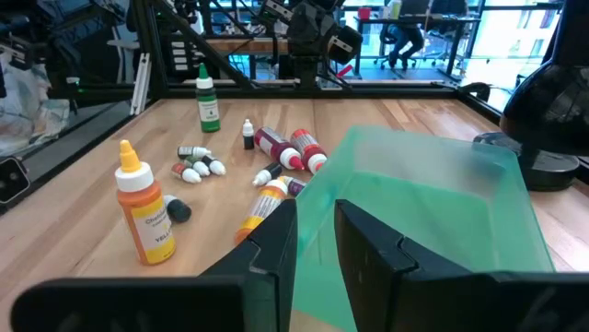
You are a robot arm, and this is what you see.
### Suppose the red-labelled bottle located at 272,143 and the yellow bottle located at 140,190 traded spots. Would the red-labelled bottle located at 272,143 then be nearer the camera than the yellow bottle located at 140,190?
yes

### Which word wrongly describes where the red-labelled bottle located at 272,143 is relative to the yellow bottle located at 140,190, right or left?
left

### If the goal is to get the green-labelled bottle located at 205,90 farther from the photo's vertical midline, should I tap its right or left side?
right

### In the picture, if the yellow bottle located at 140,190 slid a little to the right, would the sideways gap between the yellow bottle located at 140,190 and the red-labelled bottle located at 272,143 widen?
no

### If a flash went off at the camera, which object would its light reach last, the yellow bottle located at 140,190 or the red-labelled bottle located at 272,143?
the red-labelled bottle

